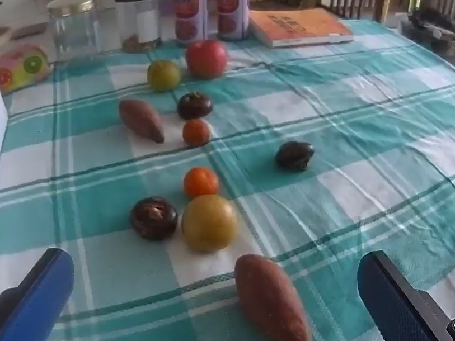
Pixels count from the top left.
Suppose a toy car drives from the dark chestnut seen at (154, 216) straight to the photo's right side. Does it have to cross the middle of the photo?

Yes

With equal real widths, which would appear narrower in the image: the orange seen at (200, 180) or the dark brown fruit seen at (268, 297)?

The orange

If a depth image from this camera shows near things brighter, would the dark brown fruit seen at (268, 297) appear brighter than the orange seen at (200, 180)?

Yes

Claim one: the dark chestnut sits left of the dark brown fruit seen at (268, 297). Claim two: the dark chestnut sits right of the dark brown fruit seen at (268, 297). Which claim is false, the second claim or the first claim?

The second claim

